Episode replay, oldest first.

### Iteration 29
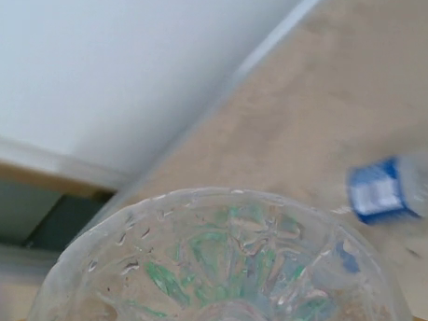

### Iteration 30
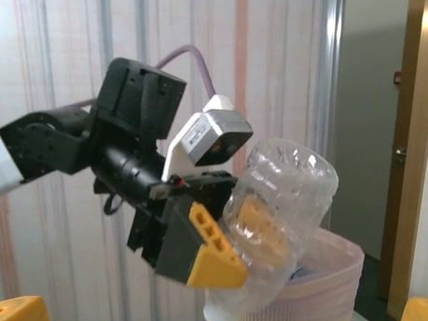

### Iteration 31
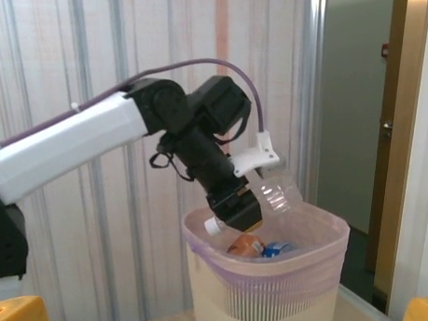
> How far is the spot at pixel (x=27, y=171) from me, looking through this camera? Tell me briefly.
About 41 cm.
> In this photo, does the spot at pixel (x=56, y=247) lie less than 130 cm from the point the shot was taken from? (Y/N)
Y
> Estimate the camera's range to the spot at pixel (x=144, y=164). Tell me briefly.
Roughly 82 cm from the viewpoint.
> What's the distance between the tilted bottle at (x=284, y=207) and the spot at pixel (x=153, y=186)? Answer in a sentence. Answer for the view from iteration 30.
That's roughly 10 cm.
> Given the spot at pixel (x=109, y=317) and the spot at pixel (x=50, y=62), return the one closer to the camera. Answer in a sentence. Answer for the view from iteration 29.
The spot at pixel (x=109, y=317) is in front.
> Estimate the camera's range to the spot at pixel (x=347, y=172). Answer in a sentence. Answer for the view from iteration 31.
That's 280 cm.
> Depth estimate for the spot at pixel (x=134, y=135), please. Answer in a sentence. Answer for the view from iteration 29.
The depth is 75 cm.
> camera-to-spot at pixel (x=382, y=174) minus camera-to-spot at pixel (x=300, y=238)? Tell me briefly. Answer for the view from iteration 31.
128 cm, approximately.
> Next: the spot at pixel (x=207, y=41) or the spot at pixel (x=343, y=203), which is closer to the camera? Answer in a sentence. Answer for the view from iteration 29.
It's the spot at pixel (x=343, y=203).
